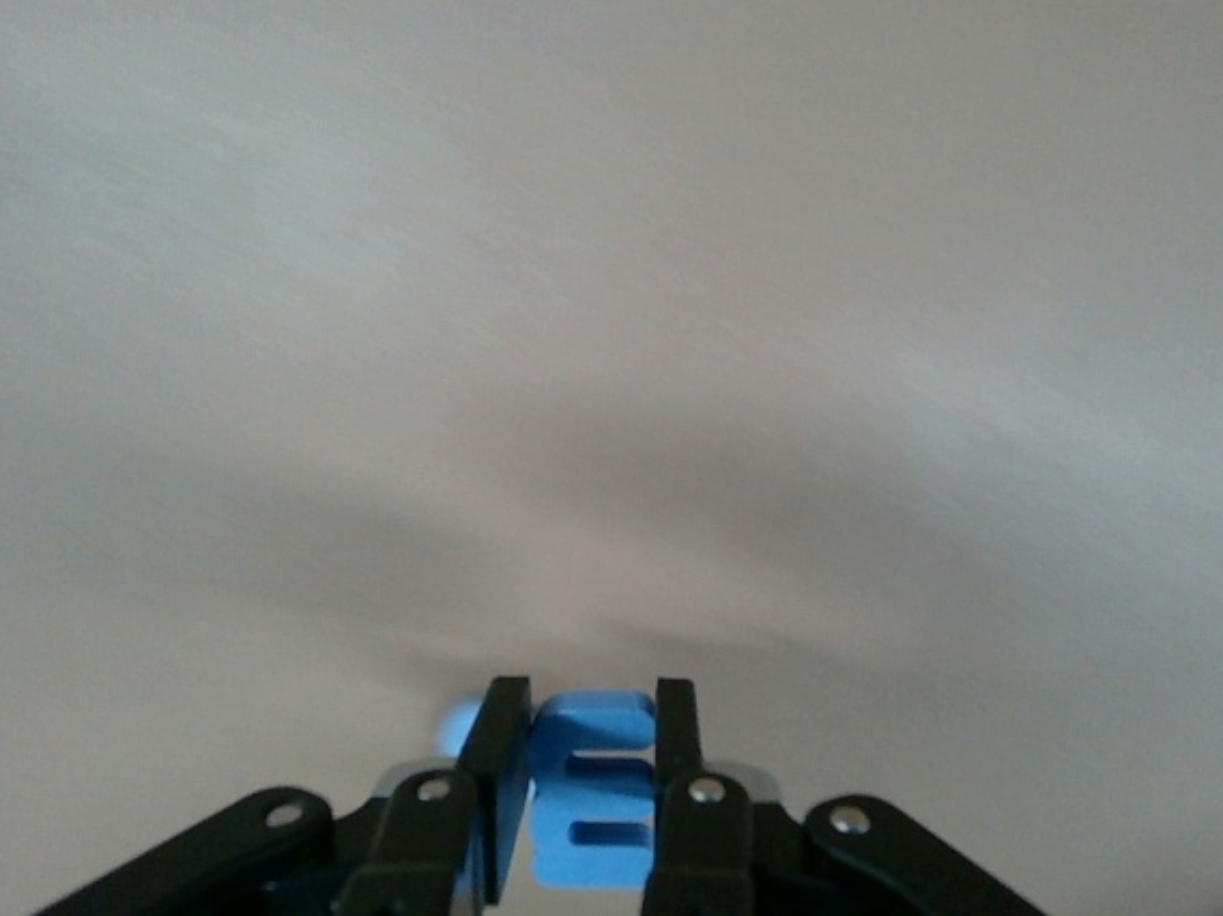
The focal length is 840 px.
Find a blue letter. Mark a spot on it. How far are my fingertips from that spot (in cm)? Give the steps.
Where the fingertips would meet: at (590, 752), depth ≈ 16.4 cm
Blue letter: at (594, 783), depth ≈ 14.9 cm
Forward = object depth − fingertip depth = 14.9 − 16.4 = -1.5 cm
Right of the fingertips ≈ 0.2 cm
Down from the fingertips ≈ 0.0 cm
Straight-line distance = √(forward² + right² + down²) = √((-1.5)² + 0.2² + 0.0²) = 1.5 cm
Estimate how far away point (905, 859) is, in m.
0.10
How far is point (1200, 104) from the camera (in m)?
0.22
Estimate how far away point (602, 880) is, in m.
0.15
